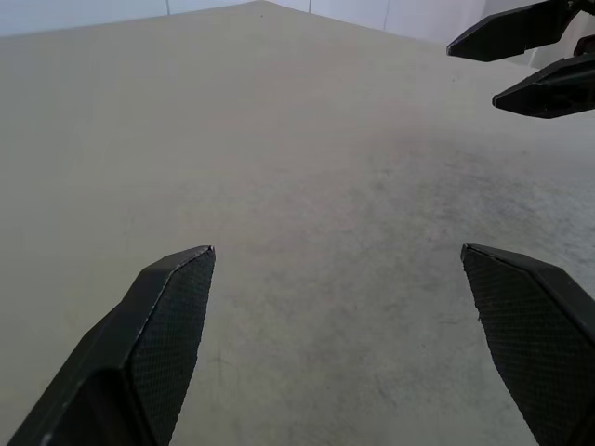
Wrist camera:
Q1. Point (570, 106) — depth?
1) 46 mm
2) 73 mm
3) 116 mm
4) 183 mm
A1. 4

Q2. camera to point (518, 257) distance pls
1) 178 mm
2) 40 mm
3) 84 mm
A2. 3

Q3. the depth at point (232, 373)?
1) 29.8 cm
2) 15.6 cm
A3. 2

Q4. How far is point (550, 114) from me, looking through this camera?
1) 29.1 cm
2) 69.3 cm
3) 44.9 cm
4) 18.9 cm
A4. 4

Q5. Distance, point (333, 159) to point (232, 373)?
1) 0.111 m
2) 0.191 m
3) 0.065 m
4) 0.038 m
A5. 2

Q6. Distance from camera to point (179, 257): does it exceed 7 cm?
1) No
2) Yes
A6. 2

